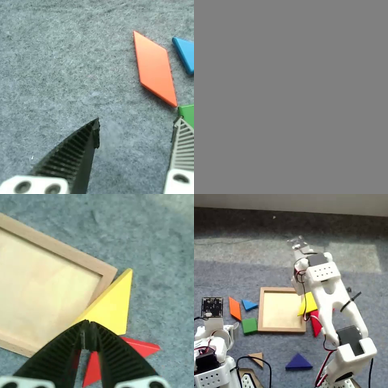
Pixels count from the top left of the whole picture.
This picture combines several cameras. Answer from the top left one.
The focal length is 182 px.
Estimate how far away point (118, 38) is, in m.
0.170
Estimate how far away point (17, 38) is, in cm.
19.2
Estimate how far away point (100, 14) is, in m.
0.179
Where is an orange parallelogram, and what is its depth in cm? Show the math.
Location: (155, 68)
Endpoints: (138, 72), (170, 66)
Size in pixels = sqrt((170 - 138)**2 + (72 - 66)**2) = 33 px
True size ~ 2.5 cm
Distance from the camera = focal length * true size / size in pixels = 182 * 2.5 / 33 = 13.8 cm
